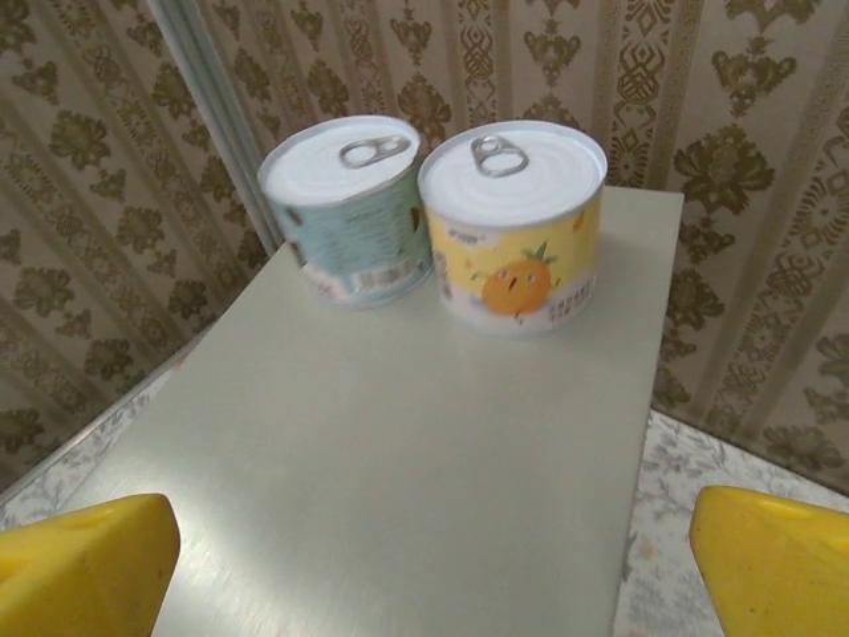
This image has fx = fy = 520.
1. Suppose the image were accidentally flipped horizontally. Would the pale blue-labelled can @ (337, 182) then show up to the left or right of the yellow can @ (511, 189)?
Right
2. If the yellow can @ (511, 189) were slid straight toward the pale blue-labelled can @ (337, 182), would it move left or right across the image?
Left
